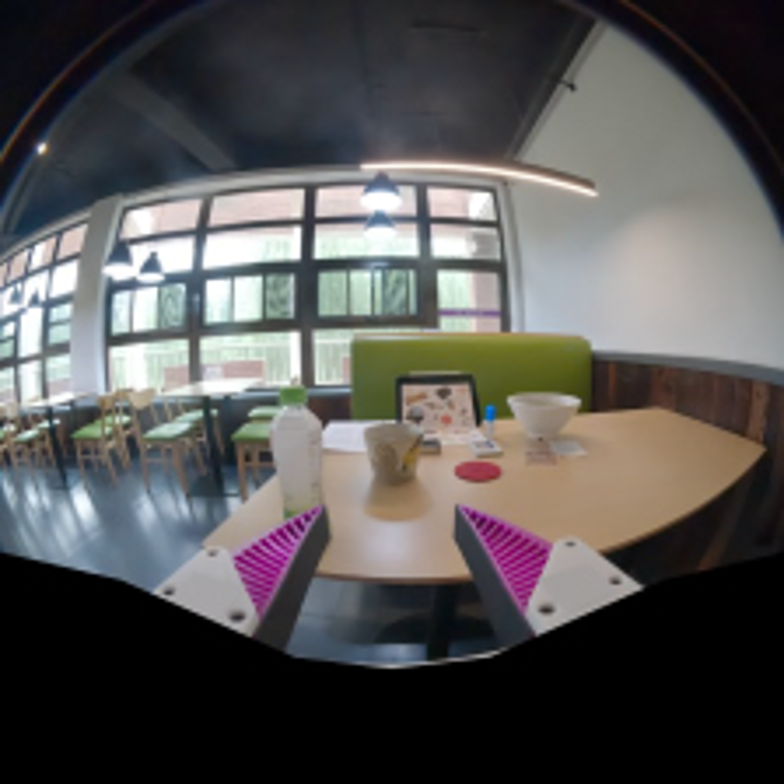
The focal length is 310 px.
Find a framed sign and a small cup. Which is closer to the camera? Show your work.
Framed sign: at (435, 400), depth ≈ 91.8 cm
Small cup: at (390, 449), depth ≈ 49.2 cm
Depths: 49.2 < 91.8
Closer to the camera: small cup
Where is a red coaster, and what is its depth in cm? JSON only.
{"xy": [481, 467], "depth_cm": 55.5}
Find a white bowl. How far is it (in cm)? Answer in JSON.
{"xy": [544, 418], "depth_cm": 65.3}
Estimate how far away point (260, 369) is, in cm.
332.2
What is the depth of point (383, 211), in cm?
253.8
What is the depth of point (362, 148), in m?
2.646
